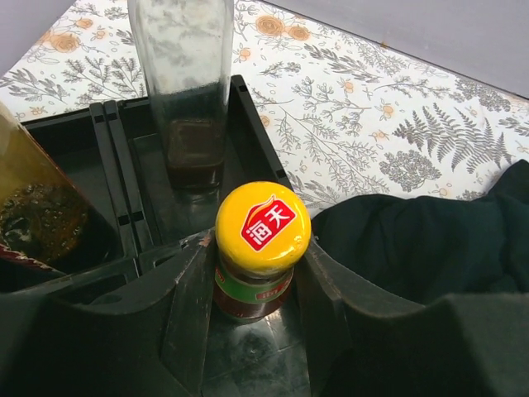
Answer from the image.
the yellow cap width estimate	1.2 in
the yellow cap distance to camera	4.2 in
